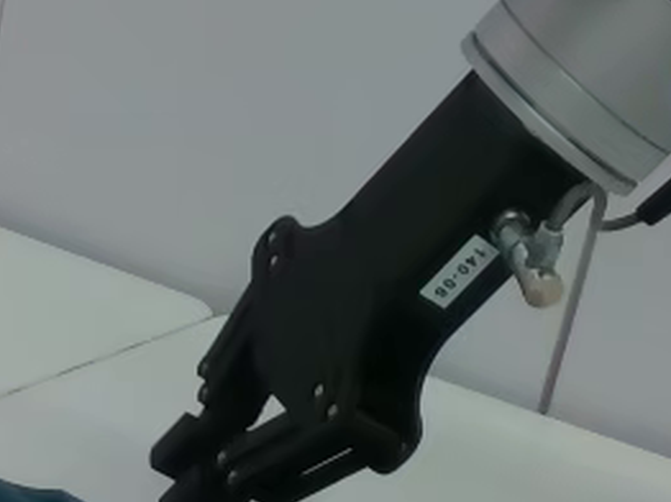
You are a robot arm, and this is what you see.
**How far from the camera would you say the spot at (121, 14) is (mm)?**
926

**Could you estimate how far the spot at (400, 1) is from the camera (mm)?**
868

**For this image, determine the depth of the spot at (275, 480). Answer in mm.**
479

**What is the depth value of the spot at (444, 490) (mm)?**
710

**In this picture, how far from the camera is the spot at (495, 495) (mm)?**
722

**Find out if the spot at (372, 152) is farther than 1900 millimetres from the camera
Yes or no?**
No.

